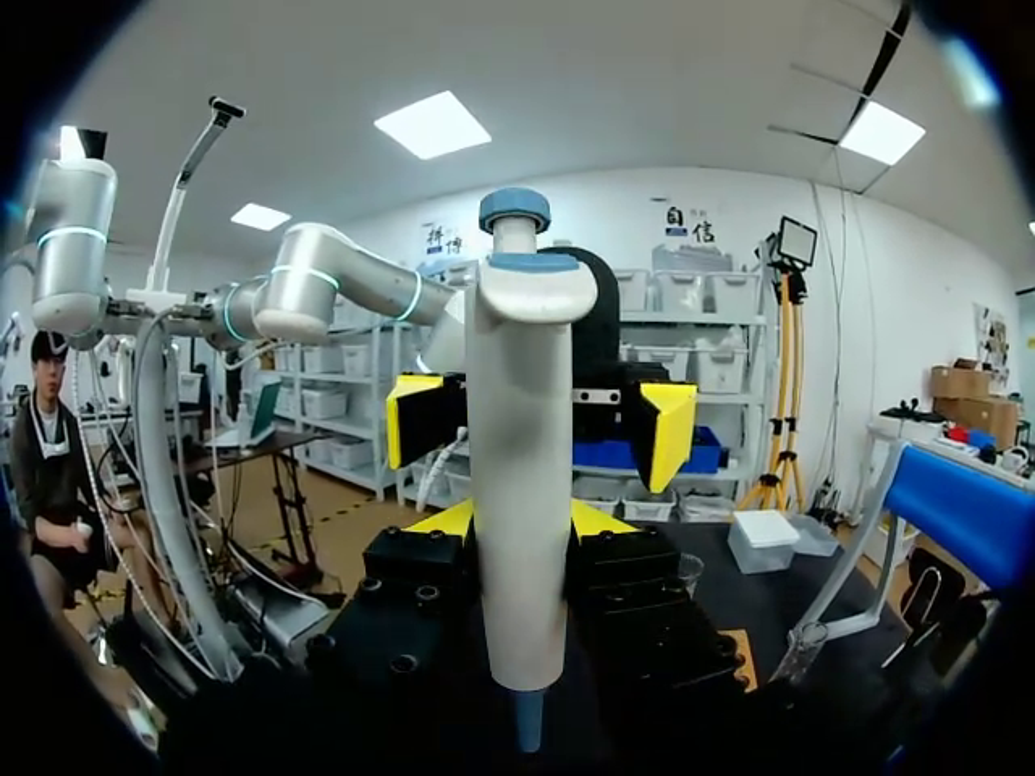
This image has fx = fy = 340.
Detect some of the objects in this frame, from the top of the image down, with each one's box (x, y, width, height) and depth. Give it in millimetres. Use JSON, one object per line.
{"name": "white storage bin", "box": [613, 270, 35, 40], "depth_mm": 1706}
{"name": "white storage bin", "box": [655, 272, 50, 43], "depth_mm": 1664}
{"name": "yellow tripod", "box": [737, 272, 68, 240], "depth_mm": 1348}
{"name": "white storage bin", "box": [708, 273, 52, 45], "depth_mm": 1537}
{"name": "white storage bin", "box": [691, 327, 58, 66], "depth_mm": 1524}
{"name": "white storage bin", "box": [341, 343, 29, 35], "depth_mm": 2414}
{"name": "white storage bin", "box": [302, 346, 41, 27], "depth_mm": 2679}
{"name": "white storage bin", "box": [634, 346, 58, 36], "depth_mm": 1580}
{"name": "laptop", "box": [210, 382, 71, 66], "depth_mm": 1156}
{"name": "white storage bin", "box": [301, 388, 47, 32], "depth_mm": 2647}
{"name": "white storage bin", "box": [328, 436, 46, 33], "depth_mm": 2584}
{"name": "white storage bin", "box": [445, 470, 26, 31], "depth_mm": 2127}
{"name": "white storage bin", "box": [572, 477, 52, 39], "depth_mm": 2042}
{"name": "white storage bin", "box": [623, 480, 53, 42], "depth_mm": 1739}
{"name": "white storage bin", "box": [678, 493, 58, 29], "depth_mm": 1687}
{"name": "white storage bin", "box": [728, 509, 71, 65], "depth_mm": 411}

